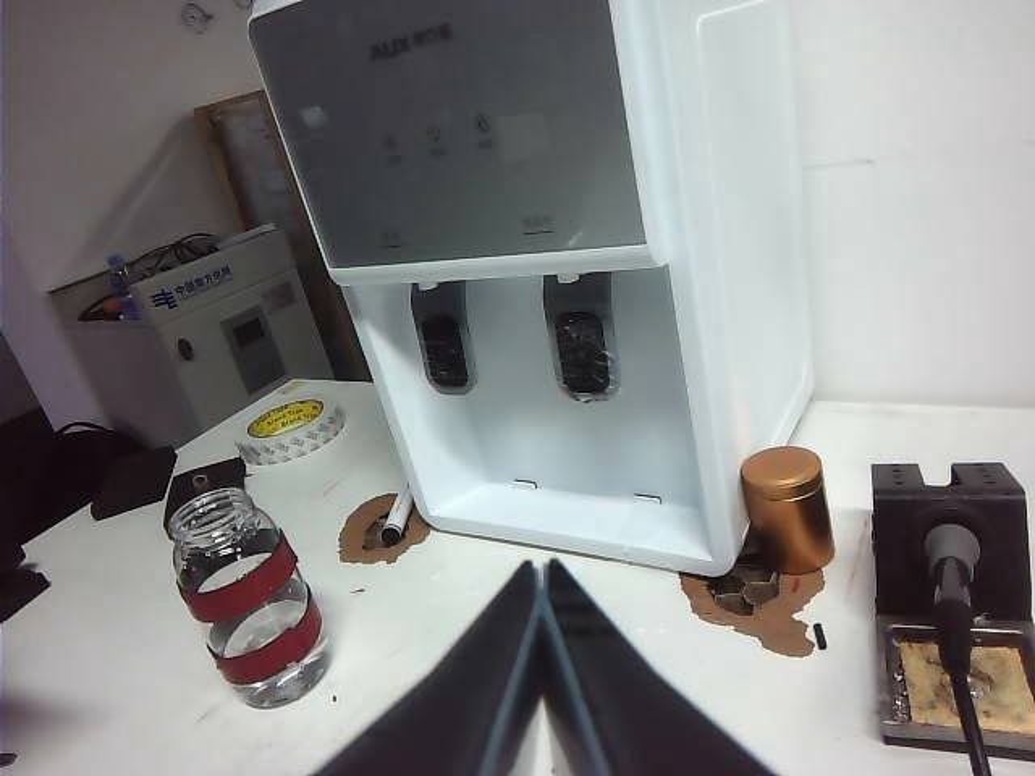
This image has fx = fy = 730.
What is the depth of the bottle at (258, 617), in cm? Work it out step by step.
Actual span ~ 13.8 cm
Edge pixels: (197, 495), (299, 698)
Apparent span = sqrt((299 - 197)**2 + (698 - 495)**2) = 227 px
Distance = focal length * actual span / apparent span = 730 * 13.8 / 227 = 44.4 cm
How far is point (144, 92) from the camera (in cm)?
178.9
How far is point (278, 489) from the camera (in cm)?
70.8
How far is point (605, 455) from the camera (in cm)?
52.0
